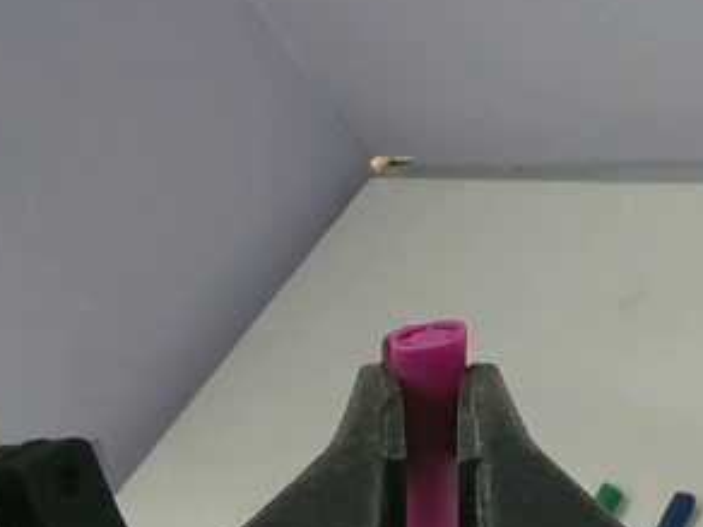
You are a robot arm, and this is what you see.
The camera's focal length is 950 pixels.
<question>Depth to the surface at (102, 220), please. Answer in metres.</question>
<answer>about 0.827 m</answer>
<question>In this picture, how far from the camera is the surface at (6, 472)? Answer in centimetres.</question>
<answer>about 21.1 cm</answer>
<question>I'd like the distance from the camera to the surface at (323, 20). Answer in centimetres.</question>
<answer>about 85.9 cm</answer>
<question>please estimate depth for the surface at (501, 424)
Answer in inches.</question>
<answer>about 4.4 in</answer>
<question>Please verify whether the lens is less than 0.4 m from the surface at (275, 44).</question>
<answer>no</answer>
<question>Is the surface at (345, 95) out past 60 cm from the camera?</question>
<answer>yes</answer>
